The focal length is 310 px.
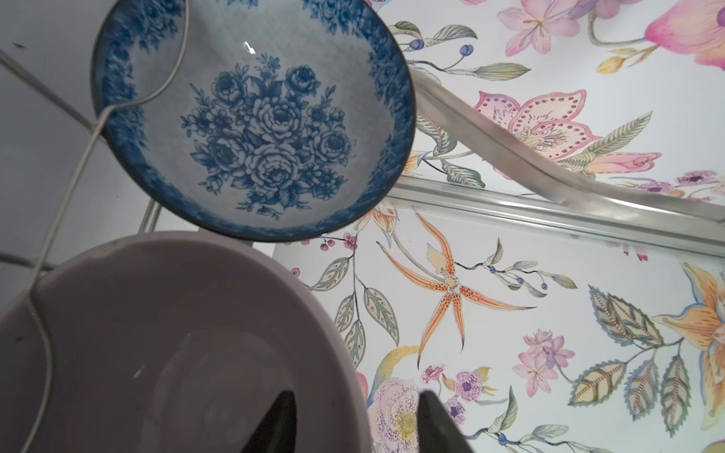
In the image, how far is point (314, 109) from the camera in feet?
0.548

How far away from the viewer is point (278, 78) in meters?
0.164

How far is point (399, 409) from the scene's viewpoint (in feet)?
1.460

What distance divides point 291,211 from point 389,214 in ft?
1.280

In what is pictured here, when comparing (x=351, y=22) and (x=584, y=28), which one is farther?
(x=584, y=28)

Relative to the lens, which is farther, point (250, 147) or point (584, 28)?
point (584, 28)

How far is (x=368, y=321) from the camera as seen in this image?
1.569 feet

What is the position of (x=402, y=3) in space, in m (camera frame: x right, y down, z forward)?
(0.034, -0.183, 0.276)

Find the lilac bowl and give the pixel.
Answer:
(138,351)

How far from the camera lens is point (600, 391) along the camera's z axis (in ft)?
1.500

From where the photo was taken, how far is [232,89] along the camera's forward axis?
0.514 feet

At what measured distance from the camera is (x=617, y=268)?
510 mm

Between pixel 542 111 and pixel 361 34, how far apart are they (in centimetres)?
28.9

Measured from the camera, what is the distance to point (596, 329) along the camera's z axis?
482mm

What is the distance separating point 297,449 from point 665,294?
0.634 m

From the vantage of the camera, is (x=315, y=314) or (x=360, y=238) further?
(x=360, y=238)

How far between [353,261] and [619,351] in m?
0.417

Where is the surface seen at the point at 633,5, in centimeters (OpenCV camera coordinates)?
(20.7, -15.7, 24.4)
